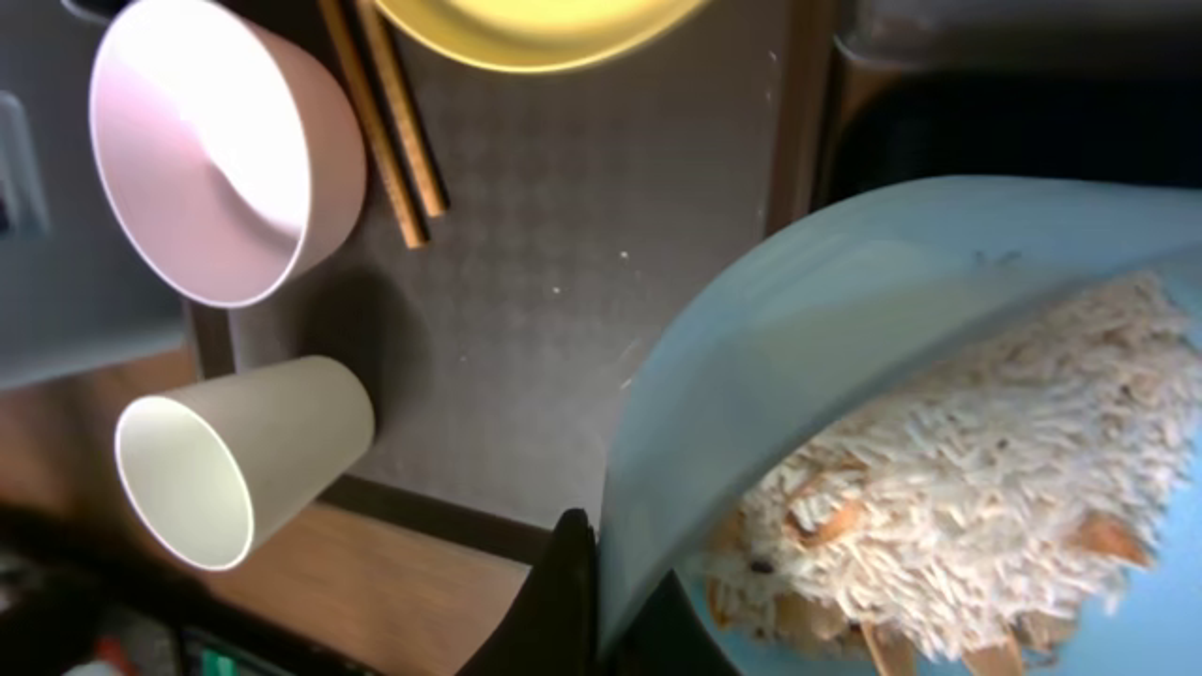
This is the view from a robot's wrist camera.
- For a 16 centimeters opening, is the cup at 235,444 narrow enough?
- Yes.
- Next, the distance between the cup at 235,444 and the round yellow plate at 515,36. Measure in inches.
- Close to 7.2 inches.
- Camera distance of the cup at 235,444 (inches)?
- Roughly 9.0 inches from the viewpoint.
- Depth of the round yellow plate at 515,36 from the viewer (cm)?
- Estimated at 22.0 centimeters.
